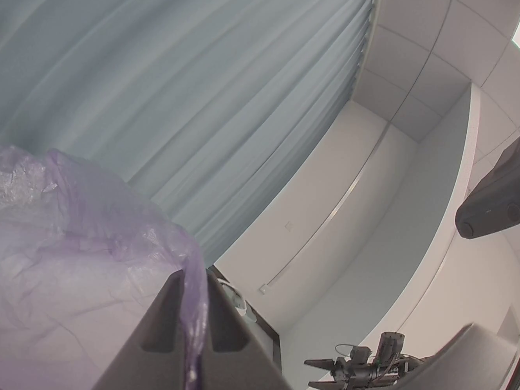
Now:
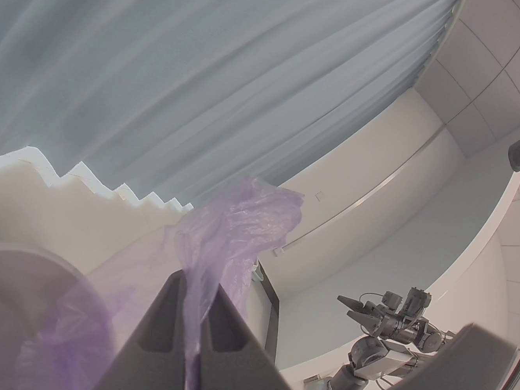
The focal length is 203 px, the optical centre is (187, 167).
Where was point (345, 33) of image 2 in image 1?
[258, 98]
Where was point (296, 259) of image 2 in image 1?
[283, 291]
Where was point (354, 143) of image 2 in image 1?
[308, 169]
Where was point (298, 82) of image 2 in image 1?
[227, 149]
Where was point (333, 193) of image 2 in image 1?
[300, 220]
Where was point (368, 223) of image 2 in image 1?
[341, 238]
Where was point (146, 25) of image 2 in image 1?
[79, 152]
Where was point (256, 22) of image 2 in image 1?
[168, 127]
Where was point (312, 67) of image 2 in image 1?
[236, 134]
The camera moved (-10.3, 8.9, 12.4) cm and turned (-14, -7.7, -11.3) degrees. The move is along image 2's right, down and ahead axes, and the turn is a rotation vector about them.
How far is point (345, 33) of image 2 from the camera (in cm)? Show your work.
Same point in image 1: (258, 98)
Lens distortion: too large to triangulate
Depth by eye ~ 50.9 cm
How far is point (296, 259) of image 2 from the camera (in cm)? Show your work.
Same point in image 1: (283, 291)
Lens distortion: too large to triangulate
Depth by eye ~ 183.4 cm
